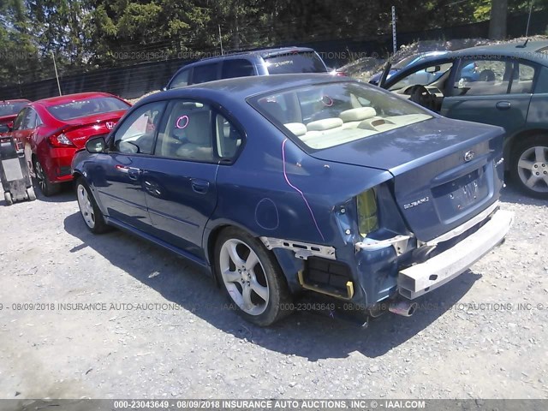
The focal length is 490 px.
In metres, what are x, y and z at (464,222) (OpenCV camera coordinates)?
(1.25, 0.11, 3.25)

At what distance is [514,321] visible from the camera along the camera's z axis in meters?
3.36

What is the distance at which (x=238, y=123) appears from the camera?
348cm

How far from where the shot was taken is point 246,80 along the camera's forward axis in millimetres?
4195

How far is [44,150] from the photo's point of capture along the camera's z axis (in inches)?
299

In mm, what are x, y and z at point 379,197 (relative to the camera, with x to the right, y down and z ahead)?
(607, -47, 2836)

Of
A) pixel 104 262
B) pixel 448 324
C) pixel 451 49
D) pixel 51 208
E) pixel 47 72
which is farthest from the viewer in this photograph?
pixel 47 72

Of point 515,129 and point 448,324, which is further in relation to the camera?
point 515,129

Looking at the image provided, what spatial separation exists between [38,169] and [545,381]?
7.86 m

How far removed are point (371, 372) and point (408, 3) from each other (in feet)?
84.0

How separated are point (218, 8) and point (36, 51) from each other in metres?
12.3

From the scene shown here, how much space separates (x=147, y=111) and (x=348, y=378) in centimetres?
301

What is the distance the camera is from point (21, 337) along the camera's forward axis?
153 inches

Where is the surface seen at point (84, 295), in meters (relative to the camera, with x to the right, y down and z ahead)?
(-1.70, 0.81, 4.42)

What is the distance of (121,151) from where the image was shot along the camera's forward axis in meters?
4.85

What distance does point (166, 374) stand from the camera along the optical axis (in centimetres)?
321

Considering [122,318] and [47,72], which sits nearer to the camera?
[122,318]

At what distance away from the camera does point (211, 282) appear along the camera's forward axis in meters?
4.36

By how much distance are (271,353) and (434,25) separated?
26.6 meters

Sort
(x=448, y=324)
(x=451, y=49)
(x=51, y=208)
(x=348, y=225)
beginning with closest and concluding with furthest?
1. (x=348, y=225)
2. (x=448, y=324)
3. (x=51, y=208)
4. (x=451, y=49)

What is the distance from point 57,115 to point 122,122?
3.57 metres

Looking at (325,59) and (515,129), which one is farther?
(325,59)

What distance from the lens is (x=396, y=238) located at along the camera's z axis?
2.86 meters
